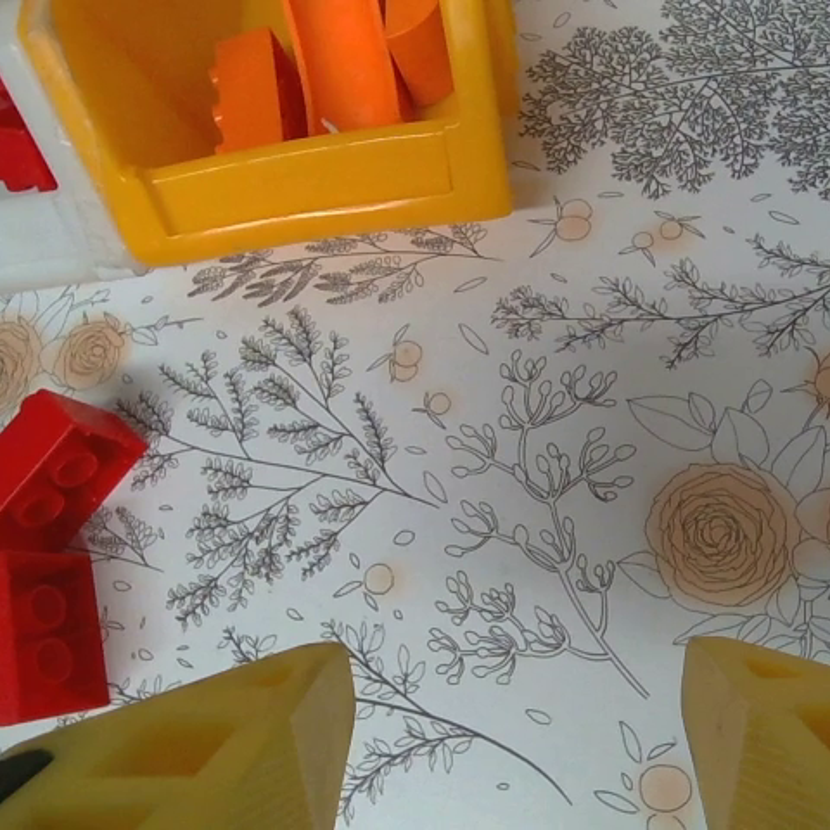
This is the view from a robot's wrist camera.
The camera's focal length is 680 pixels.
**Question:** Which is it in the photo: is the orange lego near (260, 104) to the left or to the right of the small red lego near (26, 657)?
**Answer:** right

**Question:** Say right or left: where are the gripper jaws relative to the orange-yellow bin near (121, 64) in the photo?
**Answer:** right

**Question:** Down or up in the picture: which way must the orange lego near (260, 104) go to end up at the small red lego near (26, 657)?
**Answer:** down

